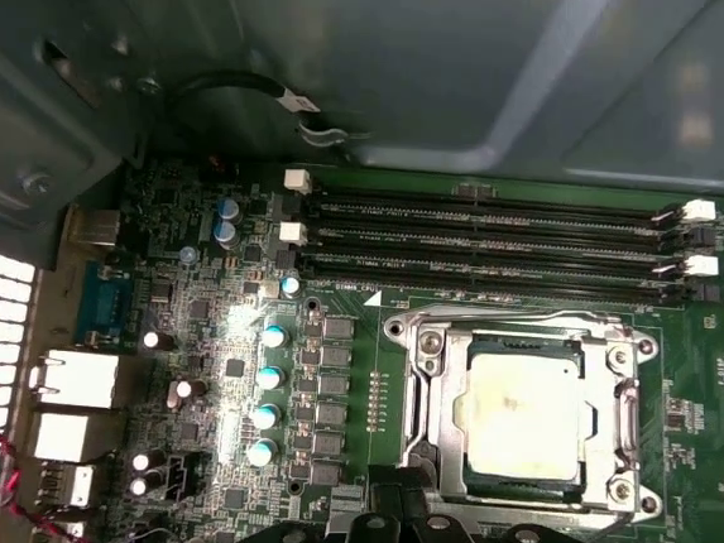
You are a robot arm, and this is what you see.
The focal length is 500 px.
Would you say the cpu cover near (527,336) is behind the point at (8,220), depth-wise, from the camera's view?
Yes
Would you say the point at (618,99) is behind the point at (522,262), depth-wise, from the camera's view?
No
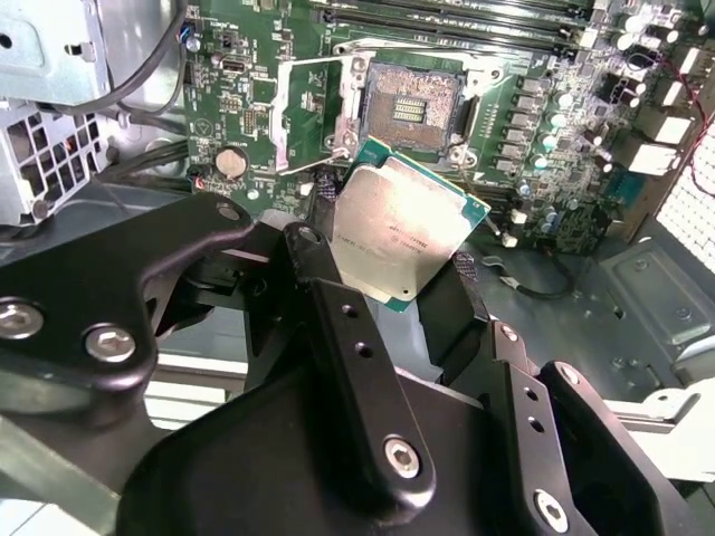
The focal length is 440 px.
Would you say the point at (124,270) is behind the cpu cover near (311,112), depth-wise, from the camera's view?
No
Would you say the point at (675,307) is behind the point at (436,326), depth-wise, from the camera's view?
Yes
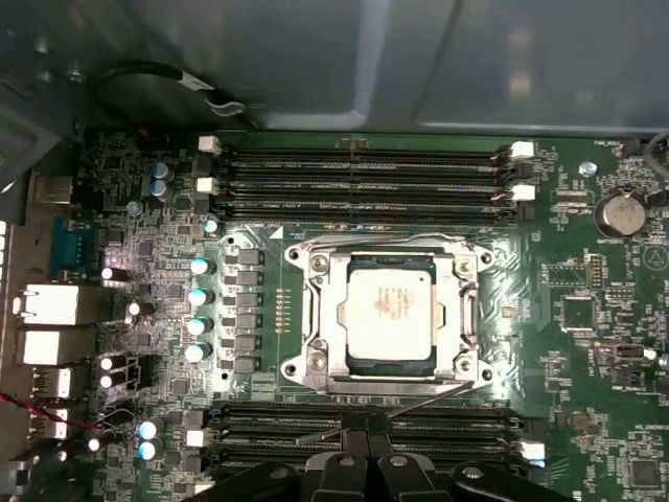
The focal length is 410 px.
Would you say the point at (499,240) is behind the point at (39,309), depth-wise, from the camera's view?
Yes
